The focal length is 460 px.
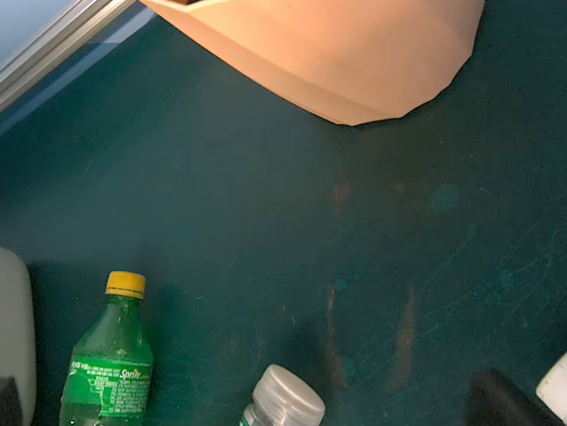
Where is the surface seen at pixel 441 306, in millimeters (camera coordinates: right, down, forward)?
(90, 48, 295)

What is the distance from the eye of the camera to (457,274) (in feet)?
0.968

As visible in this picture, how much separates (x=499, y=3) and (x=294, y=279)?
0.228 m

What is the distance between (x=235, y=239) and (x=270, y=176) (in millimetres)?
54

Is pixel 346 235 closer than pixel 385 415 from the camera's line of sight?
No

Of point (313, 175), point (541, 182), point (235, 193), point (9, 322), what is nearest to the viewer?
point (541, 182)

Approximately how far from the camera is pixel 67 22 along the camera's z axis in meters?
0.428

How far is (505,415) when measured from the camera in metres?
0.092

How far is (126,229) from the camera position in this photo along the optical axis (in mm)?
436

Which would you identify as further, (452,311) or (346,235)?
(346,235)

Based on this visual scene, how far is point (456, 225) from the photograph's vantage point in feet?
0.988

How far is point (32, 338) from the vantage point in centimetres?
43.6

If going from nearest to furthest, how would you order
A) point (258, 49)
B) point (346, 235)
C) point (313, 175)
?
point (258, 49) → point (346, 235) → point (313, 175)

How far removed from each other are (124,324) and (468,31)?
1.014 ft

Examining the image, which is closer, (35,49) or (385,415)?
(385,415)

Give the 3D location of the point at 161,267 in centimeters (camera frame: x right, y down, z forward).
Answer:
(-10.8, 4.2, 40.3)

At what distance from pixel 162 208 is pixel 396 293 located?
21.9 cm

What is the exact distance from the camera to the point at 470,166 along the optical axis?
0.305 meters

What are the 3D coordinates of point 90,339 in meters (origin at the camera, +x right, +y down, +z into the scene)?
(-0.147, 0.087, 0.349)

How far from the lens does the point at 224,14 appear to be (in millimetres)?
191

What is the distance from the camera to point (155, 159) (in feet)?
1.445

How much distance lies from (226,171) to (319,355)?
0.157m

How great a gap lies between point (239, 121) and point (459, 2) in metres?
0.207
